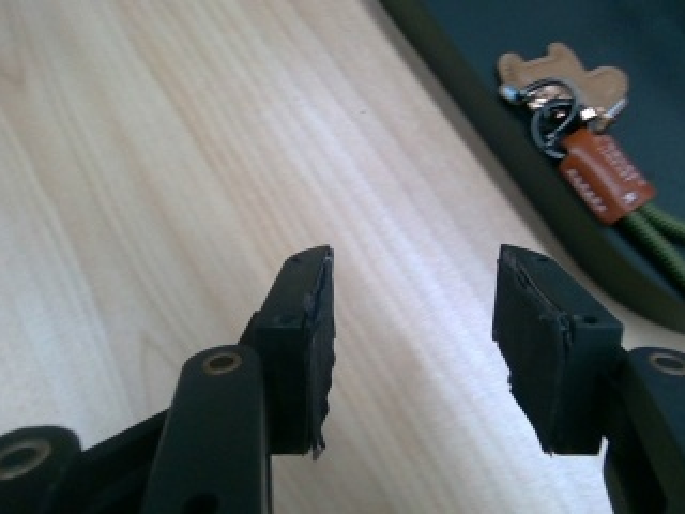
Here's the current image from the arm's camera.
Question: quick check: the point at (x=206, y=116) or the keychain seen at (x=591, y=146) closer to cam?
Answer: keychain seen at (x=591, y=146)

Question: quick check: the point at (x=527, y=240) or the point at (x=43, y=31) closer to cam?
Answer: point at (x=527, y=240)

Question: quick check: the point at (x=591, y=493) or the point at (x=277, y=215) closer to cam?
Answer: point at (x=591, y=493)

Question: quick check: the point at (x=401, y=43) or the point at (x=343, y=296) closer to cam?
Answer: point at (x=343, y=296)

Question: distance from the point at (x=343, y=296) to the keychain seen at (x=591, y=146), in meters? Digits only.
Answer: 0.117

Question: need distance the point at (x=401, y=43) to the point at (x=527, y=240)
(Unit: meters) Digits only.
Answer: 0.110

